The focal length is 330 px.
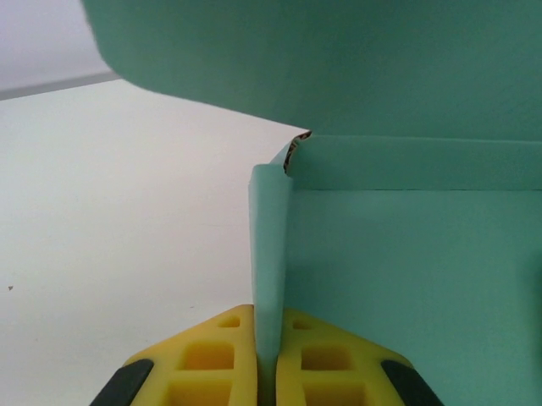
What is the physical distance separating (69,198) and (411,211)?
0.330m

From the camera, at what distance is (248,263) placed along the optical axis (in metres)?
0.277

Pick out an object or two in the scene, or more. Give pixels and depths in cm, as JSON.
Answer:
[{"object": "box floor", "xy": [406, 271], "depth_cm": 15.7}]

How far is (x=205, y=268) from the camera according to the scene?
28.1 centimetres

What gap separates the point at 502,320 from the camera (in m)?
0.157

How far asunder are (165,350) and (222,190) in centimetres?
25.3

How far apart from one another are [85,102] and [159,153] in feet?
0.491

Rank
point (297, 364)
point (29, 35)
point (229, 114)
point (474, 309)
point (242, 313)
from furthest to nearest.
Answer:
1. point (29, 35)
2. point (229, 114)
3. point (474, 309)
4. point (242, 313)
5. point (297, 364)

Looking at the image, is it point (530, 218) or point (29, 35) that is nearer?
point (530, 218)

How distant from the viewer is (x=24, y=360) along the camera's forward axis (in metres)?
0.270

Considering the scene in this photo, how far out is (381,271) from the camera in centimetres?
15.4

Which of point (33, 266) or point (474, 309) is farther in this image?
point (33, 266)

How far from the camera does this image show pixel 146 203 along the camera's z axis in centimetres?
32.3

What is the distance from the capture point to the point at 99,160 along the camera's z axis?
0.361 m

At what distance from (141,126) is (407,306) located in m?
0.333

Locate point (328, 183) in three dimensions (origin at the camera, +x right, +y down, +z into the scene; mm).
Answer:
(29, -9, 163)

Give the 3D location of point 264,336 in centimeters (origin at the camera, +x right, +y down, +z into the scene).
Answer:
(-0.1, 2.9, 7.1)

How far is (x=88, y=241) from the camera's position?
31.4 cm
